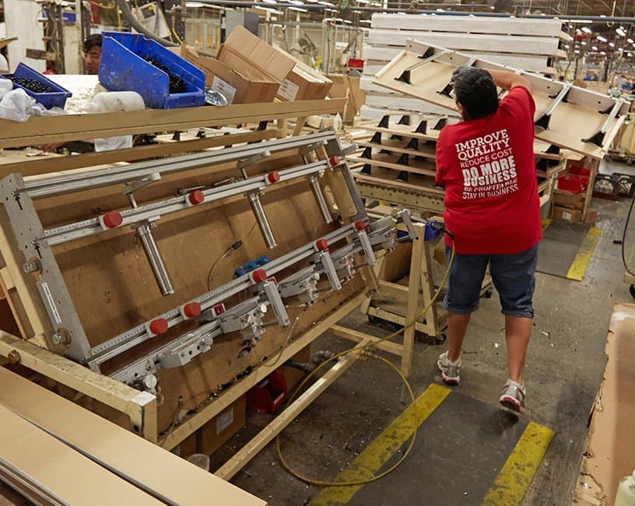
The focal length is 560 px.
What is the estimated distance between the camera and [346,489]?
98.0 inches

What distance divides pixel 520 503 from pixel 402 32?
3.61 m

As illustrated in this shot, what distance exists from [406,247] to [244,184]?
2200 mm

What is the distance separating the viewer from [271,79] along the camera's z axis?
274cm

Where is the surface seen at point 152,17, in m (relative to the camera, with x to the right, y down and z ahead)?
(-1.20, -1.71, 4.08)

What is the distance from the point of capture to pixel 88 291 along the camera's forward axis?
188 cm

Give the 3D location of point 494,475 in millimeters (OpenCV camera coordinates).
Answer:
(834, 1046, 2637)

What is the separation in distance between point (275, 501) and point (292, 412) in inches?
14.9

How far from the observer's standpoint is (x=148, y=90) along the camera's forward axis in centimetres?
204

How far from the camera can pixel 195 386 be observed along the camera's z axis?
82.2 inches

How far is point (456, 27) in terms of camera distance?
4.40 meters

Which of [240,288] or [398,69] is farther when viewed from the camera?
[398,69]

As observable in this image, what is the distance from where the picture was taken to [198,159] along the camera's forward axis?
216 cm

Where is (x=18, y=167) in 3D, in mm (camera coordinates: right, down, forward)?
(-1093, -311, 2045)

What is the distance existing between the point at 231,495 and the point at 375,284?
2.11m

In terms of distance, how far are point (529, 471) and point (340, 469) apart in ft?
2.97

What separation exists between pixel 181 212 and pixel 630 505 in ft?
5.89

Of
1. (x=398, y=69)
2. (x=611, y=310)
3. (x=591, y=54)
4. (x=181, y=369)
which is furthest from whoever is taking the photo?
(x=591, y=54)

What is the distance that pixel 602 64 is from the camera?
15.5 metres

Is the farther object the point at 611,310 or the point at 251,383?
the point at 611,310

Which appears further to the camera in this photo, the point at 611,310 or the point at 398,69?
the point at 611,310

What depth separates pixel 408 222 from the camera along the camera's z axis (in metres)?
2.98

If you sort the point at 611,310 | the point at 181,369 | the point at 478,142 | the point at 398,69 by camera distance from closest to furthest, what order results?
the point at 181,369, the point at 478,142, the point at 398,69, the point at 611,310
